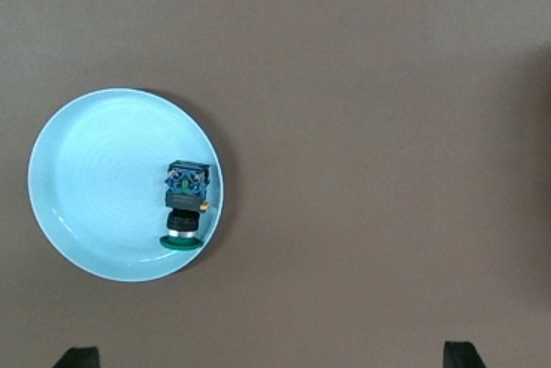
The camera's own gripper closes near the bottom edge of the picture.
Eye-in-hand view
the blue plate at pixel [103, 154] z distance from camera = 54.8 centimeters
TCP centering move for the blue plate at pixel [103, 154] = 18.8 centimeters to the left, 1.0 centimeters up
